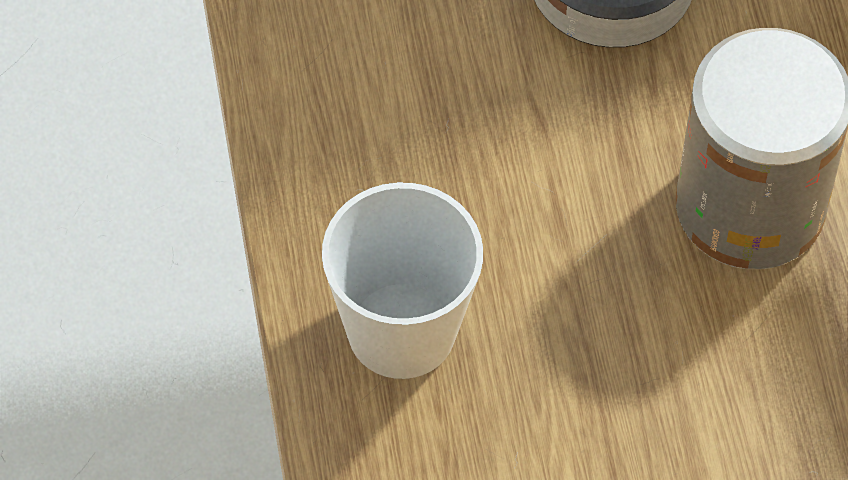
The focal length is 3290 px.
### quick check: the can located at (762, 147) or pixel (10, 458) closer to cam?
the can located at (762, 147)

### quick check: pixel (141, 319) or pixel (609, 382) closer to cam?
pixel (609, 382)

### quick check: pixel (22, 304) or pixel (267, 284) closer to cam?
pixel (267, 284)

